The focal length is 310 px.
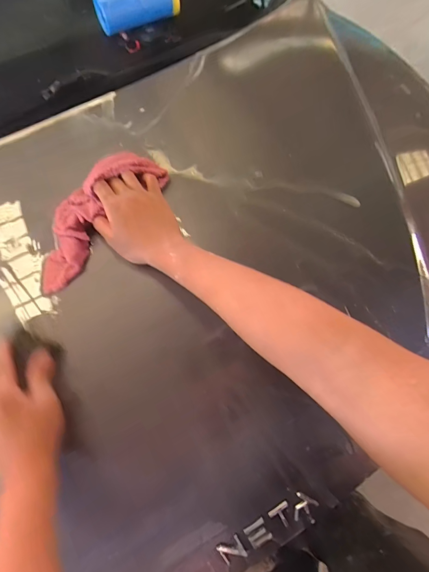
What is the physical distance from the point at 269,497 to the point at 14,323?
0.430m

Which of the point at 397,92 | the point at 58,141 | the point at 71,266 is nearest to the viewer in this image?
the point at 71,266

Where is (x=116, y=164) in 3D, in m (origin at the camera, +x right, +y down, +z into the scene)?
(-0.143, -0.177, 0.451)

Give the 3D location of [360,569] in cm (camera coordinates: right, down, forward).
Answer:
(29.7, 57.6, 63.0)

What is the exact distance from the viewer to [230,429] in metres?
0.429

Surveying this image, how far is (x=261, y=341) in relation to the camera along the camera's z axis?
338 millimetres

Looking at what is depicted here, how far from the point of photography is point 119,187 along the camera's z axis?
44.8 centimetres

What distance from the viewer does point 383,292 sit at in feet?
1.558

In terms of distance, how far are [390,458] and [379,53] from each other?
0.958 meters

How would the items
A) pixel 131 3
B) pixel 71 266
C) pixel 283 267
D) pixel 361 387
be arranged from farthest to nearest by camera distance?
pixel 131 3, pixel 283 267, pixel 71 266, pixel 361 387

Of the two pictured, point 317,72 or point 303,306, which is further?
point 317,72

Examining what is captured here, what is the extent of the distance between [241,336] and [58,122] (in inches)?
20.14

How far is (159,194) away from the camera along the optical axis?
45.9cm

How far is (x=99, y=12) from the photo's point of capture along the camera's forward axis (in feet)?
2.029

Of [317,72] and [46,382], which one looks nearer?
[46,382]

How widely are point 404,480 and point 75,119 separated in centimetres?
68.0

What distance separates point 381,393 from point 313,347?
66 mm

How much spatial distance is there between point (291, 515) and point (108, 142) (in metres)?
0.672

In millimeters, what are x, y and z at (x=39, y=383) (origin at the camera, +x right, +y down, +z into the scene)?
(-217, 121, 385)

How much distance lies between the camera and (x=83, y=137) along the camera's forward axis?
0.564 m

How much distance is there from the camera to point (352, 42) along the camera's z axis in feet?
2.820

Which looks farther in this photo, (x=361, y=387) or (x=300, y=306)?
(x=300, y=306)

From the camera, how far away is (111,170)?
1.469ft
